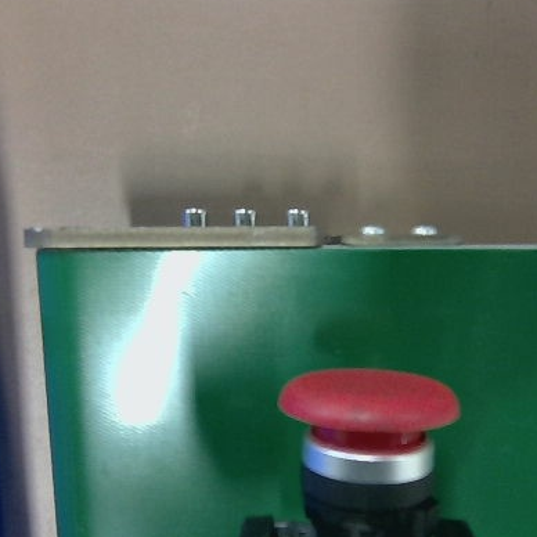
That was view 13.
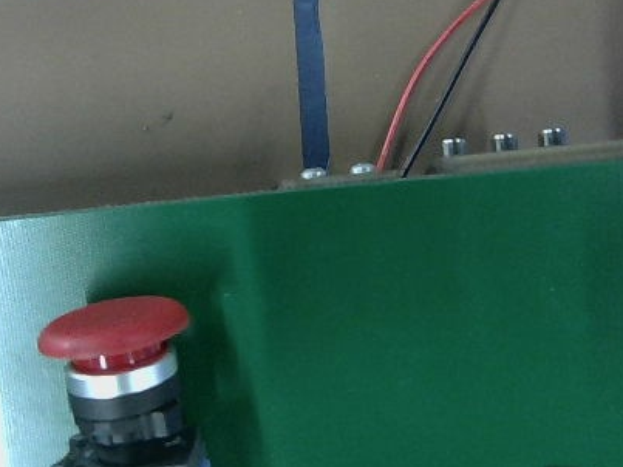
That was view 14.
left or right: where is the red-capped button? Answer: Left.
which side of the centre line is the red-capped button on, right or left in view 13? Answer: Right.
